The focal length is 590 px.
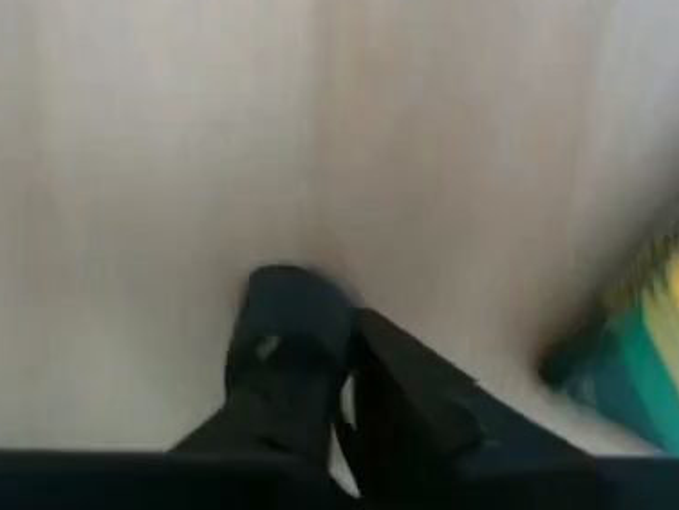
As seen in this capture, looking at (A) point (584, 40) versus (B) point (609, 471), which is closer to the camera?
(B) point (609, 471)

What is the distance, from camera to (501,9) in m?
0.096

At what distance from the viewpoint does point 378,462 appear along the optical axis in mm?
86

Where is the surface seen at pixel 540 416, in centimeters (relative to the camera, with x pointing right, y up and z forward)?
(3.9, -3.2, 12.0)

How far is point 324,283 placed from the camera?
10.9 centimetres

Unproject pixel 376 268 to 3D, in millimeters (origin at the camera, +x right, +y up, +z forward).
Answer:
(6, -2, 109)

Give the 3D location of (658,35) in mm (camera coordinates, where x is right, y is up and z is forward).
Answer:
(52, 36, 99)

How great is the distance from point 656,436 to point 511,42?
7.7 centimetres

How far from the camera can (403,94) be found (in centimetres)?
10.0

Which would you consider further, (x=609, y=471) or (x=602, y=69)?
(x=602, y=69)

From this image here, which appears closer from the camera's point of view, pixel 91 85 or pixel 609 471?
pixel 609 471

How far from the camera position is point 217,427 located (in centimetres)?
6.3

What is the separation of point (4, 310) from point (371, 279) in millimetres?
71

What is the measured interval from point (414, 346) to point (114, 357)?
6.0cm

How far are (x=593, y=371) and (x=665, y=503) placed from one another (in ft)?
0.269

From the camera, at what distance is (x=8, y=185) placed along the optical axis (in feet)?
0.331

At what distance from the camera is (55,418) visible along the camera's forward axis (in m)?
0.116

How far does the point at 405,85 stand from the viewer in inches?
3.90

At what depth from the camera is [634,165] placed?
0.105 m

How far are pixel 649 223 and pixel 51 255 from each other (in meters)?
0.109
